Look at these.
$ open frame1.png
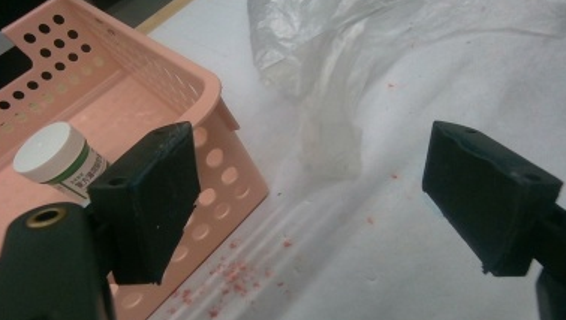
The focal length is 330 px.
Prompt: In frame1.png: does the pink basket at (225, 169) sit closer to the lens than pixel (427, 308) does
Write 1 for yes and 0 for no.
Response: 0

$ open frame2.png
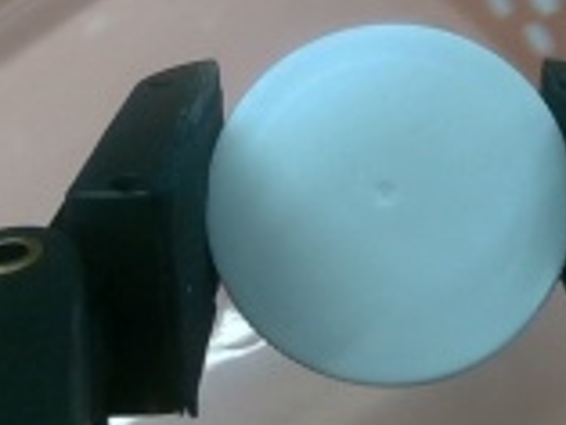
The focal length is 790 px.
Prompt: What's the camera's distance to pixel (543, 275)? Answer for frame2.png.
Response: 0.075m.

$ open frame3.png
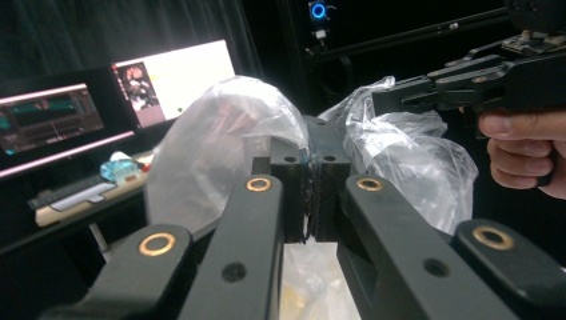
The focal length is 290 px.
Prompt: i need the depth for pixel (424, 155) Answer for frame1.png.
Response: 0.176m.

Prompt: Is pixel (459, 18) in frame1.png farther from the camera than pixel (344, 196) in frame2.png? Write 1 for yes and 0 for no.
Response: 1

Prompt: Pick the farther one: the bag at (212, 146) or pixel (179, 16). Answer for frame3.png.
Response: Pixel (179, 16).

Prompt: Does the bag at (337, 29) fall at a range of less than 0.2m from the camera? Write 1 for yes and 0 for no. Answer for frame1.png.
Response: 0

